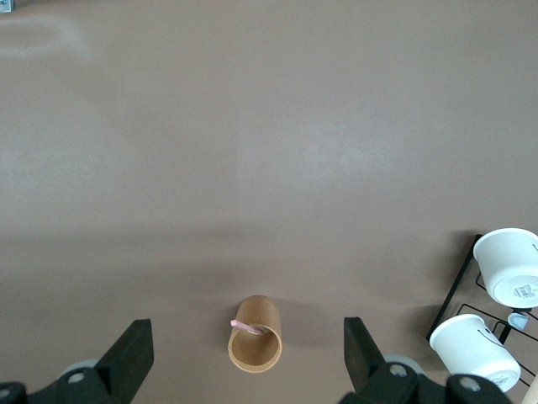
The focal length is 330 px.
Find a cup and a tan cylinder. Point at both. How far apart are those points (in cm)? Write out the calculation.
Cup: pixel (505, 252), depth ≈ 48.1 cm
Tan cylinder: pixel (255, 353), depth ≈ 54.9 cm
Difference across the image ≈ 41.8 cm
Depth difference = 54.9 - 48.1 = 6.8 cm
Distance = √(difference across the image² + depth difference²) = √(41.8² + 6.8²) = 42.3 cm
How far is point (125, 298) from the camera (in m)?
0.623
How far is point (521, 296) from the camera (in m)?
0.471
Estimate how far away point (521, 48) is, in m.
0.580
